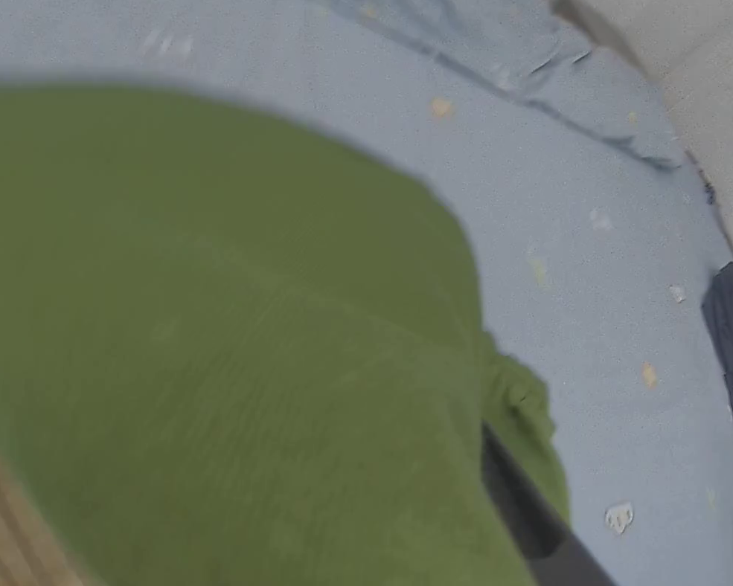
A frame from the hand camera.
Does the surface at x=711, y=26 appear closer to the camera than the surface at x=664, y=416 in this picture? no
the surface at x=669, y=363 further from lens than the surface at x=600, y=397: yes
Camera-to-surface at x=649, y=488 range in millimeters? approx. 368 mm
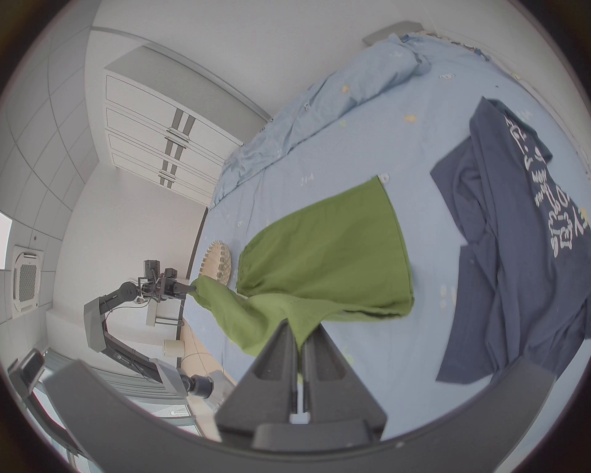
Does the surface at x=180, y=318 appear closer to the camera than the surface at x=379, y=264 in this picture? no
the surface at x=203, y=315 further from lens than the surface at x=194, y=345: no
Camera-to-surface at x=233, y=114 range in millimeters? approx. 1196 mm
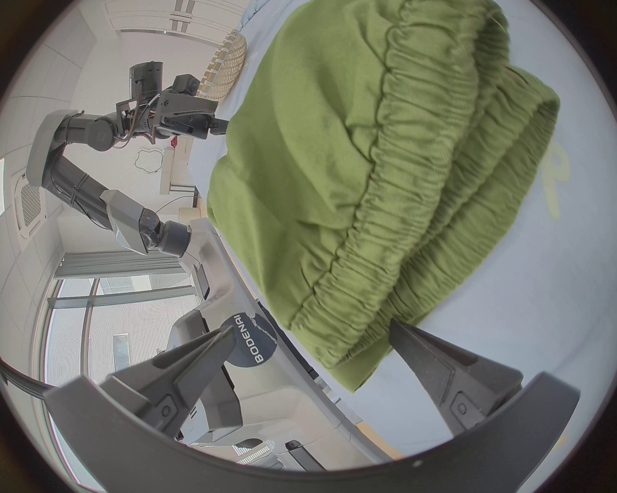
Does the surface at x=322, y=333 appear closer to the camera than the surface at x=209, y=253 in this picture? yes
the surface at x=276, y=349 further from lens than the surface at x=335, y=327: yes
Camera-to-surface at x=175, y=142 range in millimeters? approx. 2095 mm
